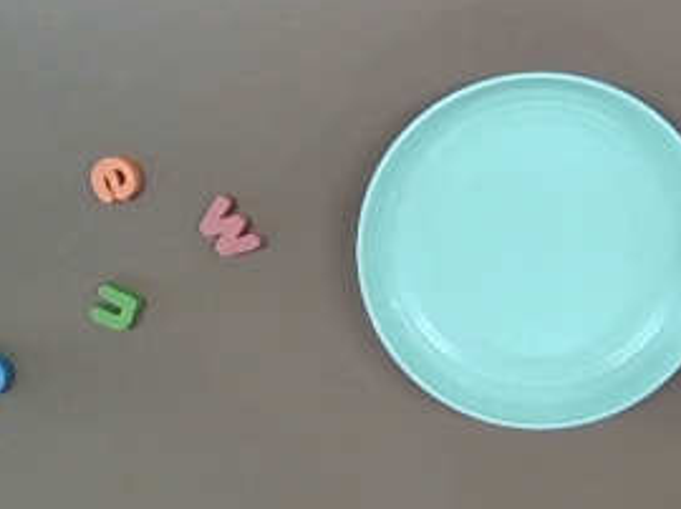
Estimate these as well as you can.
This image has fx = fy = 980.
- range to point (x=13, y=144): 592 mm
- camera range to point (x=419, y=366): 554 mm
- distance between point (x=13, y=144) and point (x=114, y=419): 172 mm
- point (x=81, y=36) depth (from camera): 569 mm
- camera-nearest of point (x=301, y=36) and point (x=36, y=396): point (x=301, y=36)
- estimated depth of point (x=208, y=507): 623 mm
